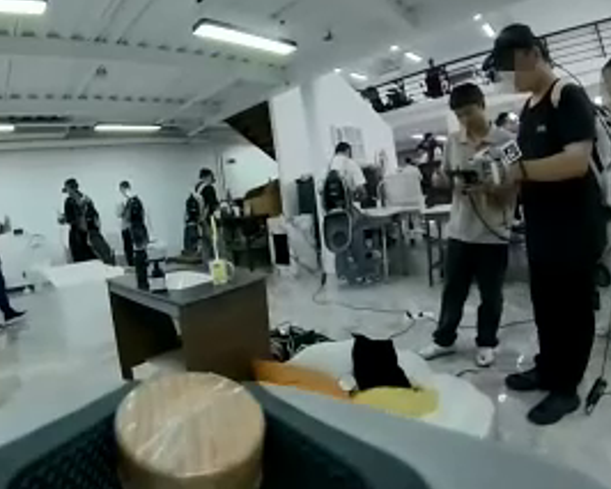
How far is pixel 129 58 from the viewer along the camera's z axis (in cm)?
288.8

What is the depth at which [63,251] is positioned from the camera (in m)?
4.51

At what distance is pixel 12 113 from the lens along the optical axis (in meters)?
3.17

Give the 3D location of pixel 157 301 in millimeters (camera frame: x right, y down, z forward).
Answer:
(-586, 245, 1308)

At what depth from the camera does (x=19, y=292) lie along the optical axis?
4016 mm

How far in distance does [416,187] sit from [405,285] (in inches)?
50.70

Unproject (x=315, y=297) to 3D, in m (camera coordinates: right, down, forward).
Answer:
(0.115, 0.546, 3.670)

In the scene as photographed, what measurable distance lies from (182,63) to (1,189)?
338.3 centimetres

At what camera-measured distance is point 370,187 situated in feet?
14.68

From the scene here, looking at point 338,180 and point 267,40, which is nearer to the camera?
point 267,40

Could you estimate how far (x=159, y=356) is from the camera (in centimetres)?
187.4

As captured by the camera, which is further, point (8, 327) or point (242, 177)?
point (242, 177)

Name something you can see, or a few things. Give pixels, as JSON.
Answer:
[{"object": "wooden cap", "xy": [189, 441]}]

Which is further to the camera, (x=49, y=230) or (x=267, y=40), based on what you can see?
(x=49, y=230)

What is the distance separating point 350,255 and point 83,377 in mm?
2907

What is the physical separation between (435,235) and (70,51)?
4.25 meters

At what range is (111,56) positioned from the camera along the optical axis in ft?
8.95

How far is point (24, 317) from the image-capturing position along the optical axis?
10.164ft
